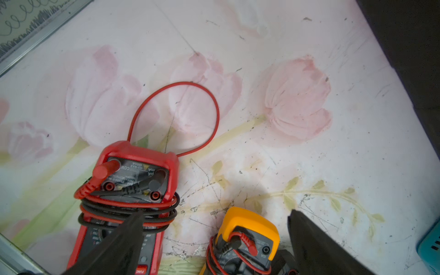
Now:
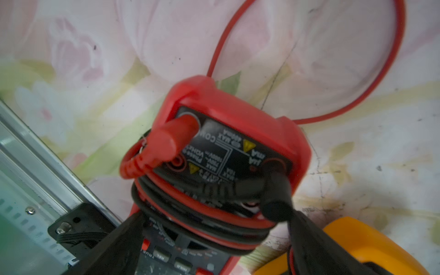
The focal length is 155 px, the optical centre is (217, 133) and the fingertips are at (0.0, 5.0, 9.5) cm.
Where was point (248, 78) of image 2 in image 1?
[152, 137]
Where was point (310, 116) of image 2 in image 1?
[189, 150]
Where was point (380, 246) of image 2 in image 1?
[241, 214]
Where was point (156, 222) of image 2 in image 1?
[96, 233]
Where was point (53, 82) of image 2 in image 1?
[8, 163]
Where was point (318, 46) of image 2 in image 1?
[185, 116]
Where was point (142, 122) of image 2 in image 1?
[84, 177]
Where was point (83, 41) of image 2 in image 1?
[39, 133]
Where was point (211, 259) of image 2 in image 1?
[142, 252]
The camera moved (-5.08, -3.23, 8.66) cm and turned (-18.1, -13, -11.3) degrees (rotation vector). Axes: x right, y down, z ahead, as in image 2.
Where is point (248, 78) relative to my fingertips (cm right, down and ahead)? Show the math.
Match in image 1: (152, 137)
Lens distortion: small
Without the rotation = (152, 137) rotated by (18.1, 13, 11.3) degrees = (193, 79)
Shift in x = 193 - 248 = -55 px
Pixels from centre = 193 - 217 = -24 px
Depth = (focal length * move right - pixels from centre * move ahead) / shift = (155 * (-5.08) - (-24) * 8.66) / (-55) = (-787.4 - (-207.84)) / (-55) = -579.56 / (-55) = 10.5 cm
Right of the camera = (x - centre x) * depth / focal length = (248 - 217) * 10.5 / 155 = 2.1 cm
Down from the camera = (y - centre y) * depth / focal length = (78 - 133) * 10.5 / 155 = -3.7 cm
From the fingertips = (right, down, depth) - fingertips = (2.1, -3.7, 10.5) - (0.0, 5.0, 9.5) = (2.1, -8.7, 1.0) cm
Would the fingertips close on that exact spot? no
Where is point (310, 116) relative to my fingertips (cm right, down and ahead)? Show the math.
Match in image 1: (189, 150)
Lens distortion: small
Without the rotation = (189, 150) rotated by (18.1, 13, 11.3) degrees = (226, 98)
Shift in x = 226 - 310 = -84 px
Pixels from centre = 226 - 217 = 9 px
Depth = (focal length * move right - pixels from centre * move ahead) / shift = (155 * (-5.08) - 9 * 8.66) / (-84) = (-787.4 - 77.94) / (-84) = -865.34 / (-84) = 10.3 cm
Right of the camera = (x - centre x) * depth / focal length = (310 - 217) * 10.3 / 155 = 6.2 cm
Down from the camera = (y - centre y) * depth / focal length = (116 - 133) * 10.3 / 155 = -1.1 cm
From the fingertips = (right, down, depth) - fingertips = (6.2, -1.1, 10.3) - (0.0, 5.0, 9.5) = (6.2, -6.1, 0.8) cm
Would the fingertips close on that exact spot? no
